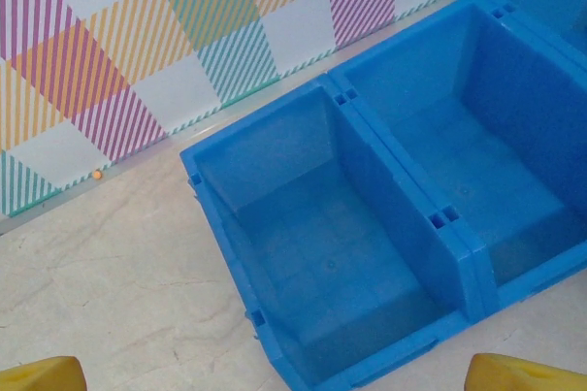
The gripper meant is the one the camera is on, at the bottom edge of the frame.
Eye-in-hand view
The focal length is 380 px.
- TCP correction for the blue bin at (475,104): Right by 216 mm and up by 19 mm.
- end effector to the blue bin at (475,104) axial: 348 mm.
